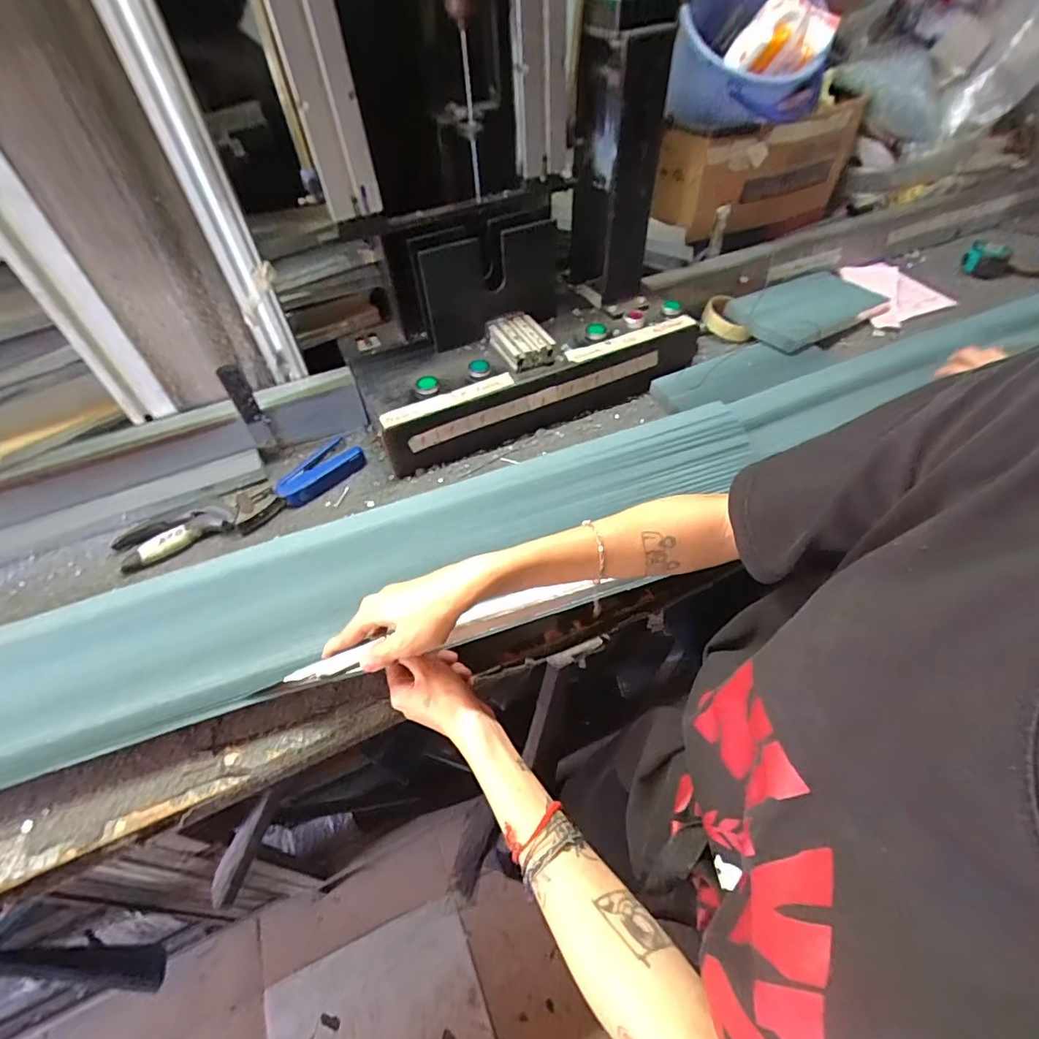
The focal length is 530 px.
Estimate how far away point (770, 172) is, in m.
0.787
